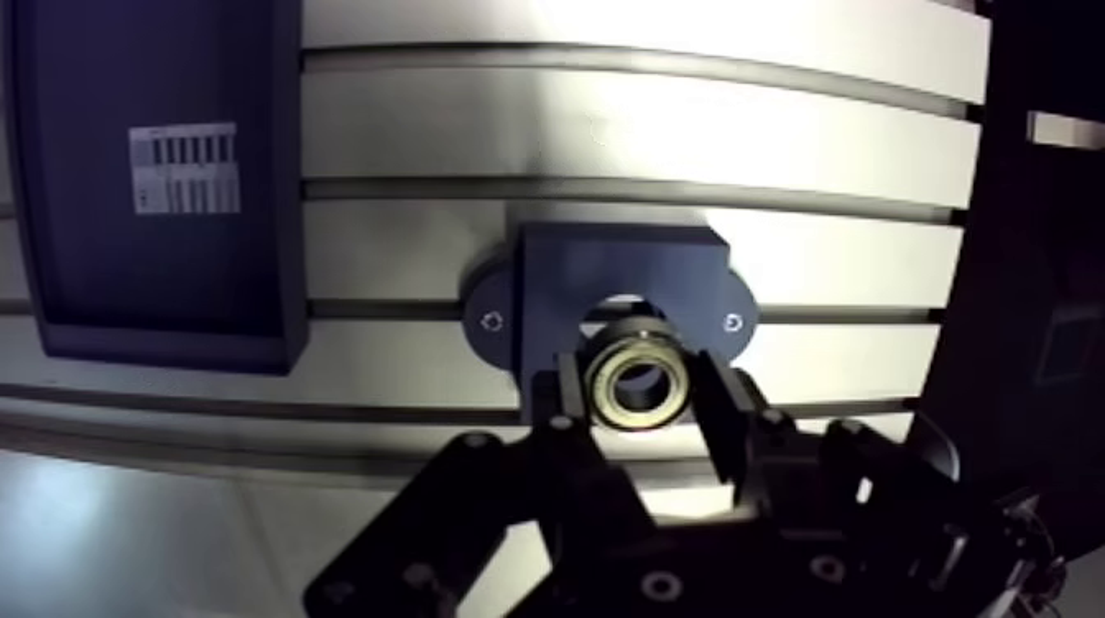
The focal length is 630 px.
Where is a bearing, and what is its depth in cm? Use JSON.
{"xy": [638, 382], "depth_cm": 18.1}
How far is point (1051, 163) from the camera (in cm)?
117.2
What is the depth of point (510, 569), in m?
0.30
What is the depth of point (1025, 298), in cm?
132.0
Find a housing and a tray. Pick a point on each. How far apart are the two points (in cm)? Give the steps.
Housing: at (559, 272), depth ≈ 22.0 cm
Tray: at (99, 263), depth ≈ 22.7 cm
Gap in the image plane ≈ 19.7 cm
Depth gap = 22.7 − 22.0 = 0.7 cm
Total distance = √(gap in the image plane² + depth gap²) = √(19.7² + 0.7²) = 19.7 cm
